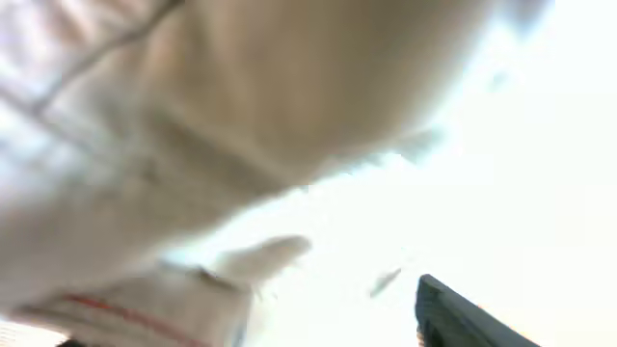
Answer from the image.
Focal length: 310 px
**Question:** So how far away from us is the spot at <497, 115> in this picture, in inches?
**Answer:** Estimated at 7.4 in.

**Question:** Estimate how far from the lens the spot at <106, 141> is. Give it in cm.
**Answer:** It's roughly 15.4 cm from the lens.

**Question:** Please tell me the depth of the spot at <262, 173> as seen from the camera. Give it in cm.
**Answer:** 17.1 cm or so.

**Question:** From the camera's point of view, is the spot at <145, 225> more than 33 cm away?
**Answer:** nope

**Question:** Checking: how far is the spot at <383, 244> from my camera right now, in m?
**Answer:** I'd say 0.200 m.

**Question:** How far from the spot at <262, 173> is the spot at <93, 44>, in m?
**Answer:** They're about 0.097 m apart.

